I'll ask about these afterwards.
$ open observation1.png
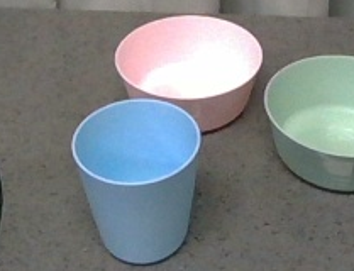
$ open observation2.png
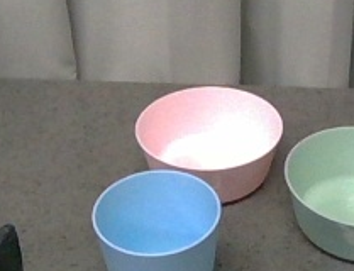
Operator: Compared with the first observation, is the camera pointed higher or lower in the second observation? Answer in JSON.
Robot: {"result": "higher"}
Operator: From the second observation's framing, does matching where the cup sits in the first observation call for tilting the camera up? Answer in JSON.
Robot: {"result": "no"}
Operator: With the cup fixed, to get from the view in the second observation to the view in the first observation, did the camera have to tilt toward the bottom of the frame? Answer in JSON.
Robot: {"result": "yes"}
